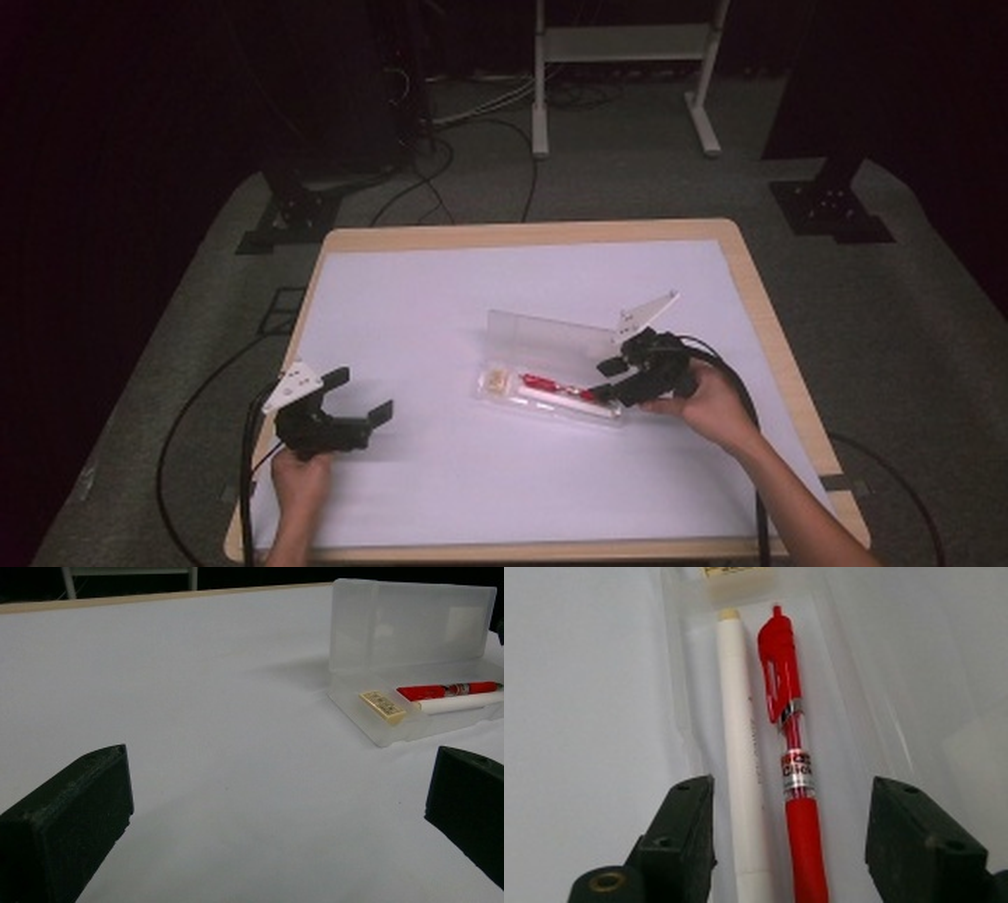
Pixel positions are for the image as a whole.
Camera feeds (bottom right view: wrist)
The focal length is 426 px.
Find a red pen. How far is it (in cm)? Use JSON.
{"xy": [797, 786], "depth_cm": 15.6}
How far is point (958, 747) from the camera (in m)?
0.129
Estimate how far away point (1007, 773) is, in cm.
12.0
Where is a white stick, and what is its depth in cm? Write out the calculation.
Location: (745, 786)
Endpoints: (730, 787), (761, 784)
Span in the image = sqrt((761 - 730)^2 + (787 - 784)^2) = 31 px
True span ≈ 1.2 cm
Distance = focal length * true span / span in the image = 426 * 1.2 / 31 = 16.5 cm
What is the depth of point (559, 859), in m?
0.165
